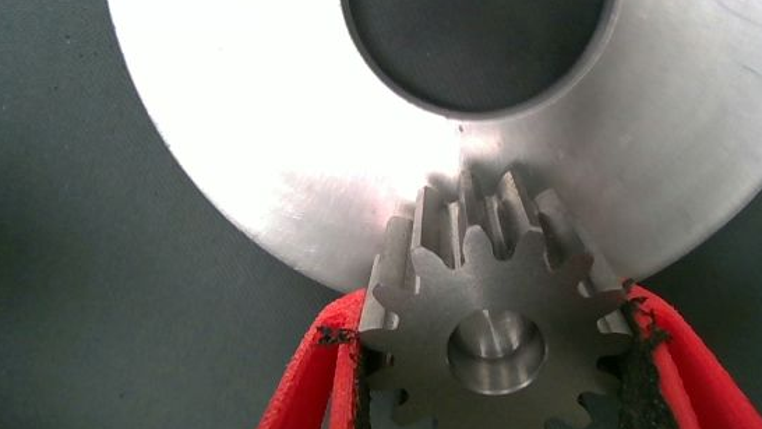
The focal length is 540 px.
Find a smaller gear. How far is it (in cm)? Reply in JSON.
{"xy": [536, 305], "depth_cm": 7.7}
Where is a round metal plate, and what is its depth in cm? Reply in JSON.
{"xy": [704, 77], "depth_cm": 10.1}
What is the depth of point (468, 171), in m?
0.103
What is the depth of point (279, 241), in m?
0.117
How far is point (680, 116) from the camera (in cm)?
10.4
